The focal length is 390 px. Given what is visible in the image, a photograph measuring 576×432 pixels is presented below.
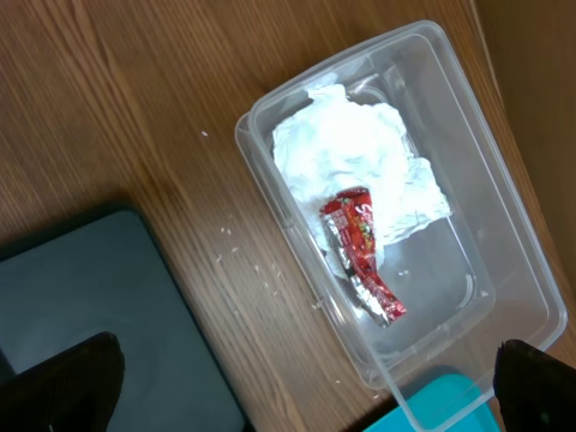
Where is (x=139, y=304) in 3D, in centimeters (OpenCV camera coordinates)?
(-13.5, 8.1, 36.5)

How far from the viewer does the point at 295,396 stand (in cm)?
40.3

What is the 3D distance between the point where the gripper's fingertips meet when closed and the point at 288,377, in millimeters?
333

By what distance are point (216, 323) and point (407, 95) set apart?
306mm

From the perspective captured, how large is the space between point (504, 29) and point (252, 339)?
0.439m

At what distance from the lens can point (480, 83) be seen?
44.5 cm

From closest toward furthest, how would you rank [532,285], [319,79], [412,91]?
[319,79] → [532,285] → [412,91]

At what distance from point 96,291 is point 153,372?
3.61 inches

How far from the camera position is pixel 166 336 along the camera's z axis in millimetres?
371

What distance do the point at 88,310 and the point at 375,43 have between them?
33.8 centimetres

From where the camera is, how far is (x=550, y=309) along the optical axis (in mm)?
353

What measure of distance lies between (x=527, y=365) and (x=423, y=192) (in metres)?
0.343

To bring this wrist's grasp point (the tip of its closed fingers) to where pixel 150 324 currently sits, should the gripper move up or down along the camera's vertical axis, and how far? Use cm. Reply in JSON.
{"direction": "down", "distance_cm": 6.6}

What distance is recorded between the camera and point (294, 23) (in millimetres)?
393

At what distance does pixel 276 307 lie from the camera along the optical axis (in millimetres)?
397

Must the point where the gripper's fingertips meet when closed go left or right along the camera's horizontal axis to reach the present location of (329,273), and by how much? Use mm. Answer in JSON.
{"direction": "right", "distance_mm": 33}

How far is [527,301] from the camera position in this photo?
379mm

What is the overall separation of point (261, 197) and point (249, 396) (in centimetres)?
20.0

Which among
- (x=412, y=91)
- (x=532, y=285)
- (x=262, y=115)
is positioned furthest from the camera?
(x=412, y=91)

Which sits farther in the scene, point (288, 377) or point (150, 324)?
point (288, 377)

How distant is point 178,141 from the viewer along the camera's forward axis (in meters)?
0.372

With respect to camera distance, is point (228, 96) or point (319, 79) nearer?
point (319, 79)

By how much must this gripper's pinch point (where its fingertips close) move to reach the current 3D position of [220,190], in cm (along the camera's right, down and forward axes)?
(-7.0, -5.9, 28.6)

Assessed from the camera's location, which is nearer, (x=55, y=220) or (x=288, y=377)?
(x=55, y=220)

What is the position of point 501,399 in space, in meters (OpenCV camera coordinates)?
(0.052, 0.045, 0.091)

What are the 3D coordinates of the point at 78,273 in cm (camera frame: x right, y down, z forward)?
(-18.4, 5.0, 35.4)

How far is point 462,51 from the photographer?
43.8cm
